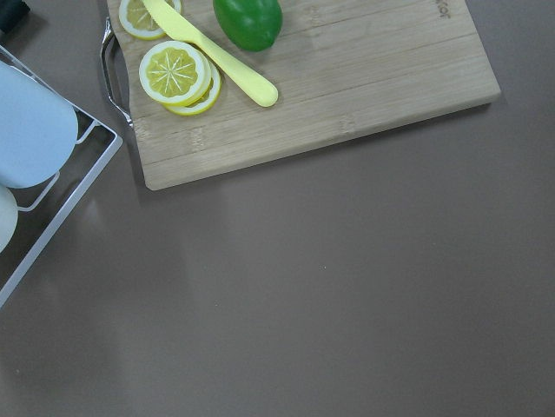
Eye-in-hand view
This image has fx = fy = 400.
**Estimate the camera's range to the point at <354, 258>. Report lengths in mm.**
Maybe 357 mm.

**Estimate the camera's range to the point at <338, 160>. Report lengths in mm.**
Maybe 374 mm.

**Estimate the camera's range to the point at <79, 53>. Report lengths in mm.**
Maybe 396 mm.

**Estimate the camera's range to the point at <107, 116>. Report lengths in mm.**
Maybe 384 mm.

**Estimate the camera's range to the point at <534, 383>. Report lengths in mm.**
Maybe 336 mm.

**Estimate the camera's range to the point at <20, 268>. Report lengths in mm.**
Maybe 352 mm.

